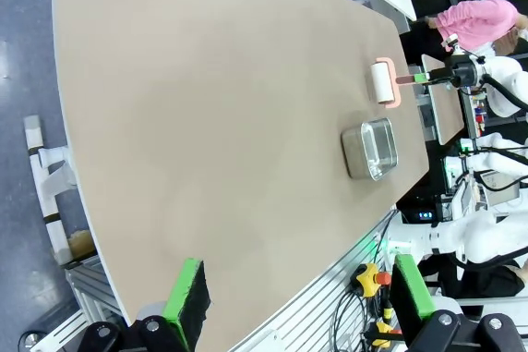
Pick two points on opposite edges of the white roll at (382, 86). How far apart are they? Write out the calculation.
Actual size ≈ 10.6 cm
Edges: (378, 63), (386, 103)
Size in the image = √((386 − 378)² + (103 − 63)²) = 41 px
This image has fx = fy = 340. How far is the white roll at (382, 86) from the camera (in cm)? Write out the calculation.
Depth = focal length × actual size / size in the image = 340 × 10.6 / 41 = 87.9 cm
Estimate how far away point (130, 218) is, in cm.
32.6
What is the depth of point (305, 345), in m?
0.742
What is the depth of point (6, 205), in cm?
83.4
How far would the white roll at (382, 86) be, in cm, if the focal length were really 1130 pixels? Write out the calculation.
Depth = focal length × actual size / size in the image = 1130 × 10.6 / 41 = 292.1 cm
